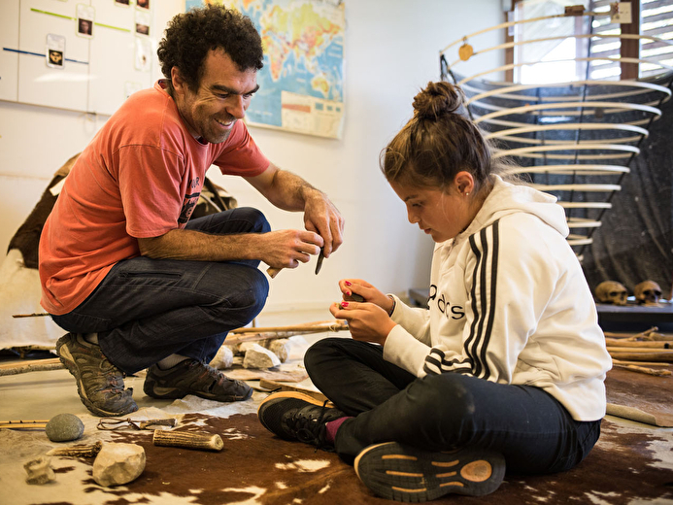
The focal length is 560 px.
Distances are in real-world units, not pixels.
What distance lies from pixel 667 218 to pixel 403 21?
245 cm

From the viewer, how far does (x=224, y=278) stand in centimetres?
166

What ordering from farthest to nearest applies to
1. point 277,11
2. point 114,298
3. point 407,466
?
point 277,11 > point 114,298 > point 407,466

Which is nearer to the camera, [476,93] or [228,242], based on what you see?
[228,242]

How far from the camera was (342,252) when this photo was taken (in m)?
4.21

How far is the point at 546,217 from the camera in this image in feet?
3.86

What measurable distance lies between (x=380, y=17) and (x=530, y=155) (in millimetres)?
1613

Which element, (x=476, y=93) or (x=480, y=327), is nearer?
(x=480, y=327)

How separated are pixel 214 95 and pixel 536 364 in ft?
3.71

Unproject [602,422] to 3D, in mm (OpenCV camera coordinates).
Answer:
(782, 501, 1649)

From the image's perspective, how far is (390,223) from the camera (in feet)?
14.6

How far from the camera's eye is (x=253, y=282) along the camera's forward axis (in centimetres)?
171

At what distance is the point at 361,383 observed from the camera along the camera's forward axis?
1353mm

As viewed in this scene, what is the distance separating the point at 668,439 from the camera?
1500 mm

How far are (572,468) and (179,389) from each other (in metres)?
1.17

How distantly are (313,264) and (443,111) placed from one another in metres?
2.91

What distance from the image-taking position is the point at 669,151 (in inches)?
154

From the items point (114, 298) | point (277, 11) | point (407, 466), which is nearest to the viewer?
point (407, 466)

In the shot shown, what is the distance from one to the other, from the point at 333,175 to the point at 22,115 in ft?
6.68

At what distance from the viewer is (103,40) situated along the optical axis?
3117mm

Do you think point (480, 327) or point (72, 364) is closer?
point (480, 327)

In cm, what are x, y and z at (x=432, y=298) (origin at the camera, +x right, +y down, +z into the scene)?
(24, 11, 140)

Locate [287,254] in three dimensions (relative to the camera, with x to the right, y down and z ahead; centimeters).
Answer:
(-14, 1, 165)
